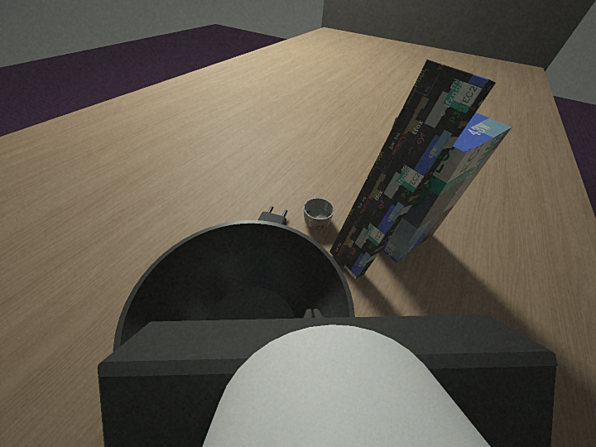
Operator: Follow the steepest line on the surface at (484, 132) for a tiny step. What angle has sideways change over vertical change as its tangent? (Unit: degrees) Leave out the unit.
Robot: 90
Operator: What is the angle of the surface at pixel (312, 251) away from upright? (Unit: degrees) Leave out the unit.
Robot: 11
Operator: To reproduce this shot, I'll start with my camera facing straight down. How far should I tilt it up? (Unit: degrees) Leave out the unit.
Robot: 42
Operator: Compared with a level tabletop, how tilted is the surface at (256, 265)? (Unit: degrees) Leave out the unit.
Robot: 48
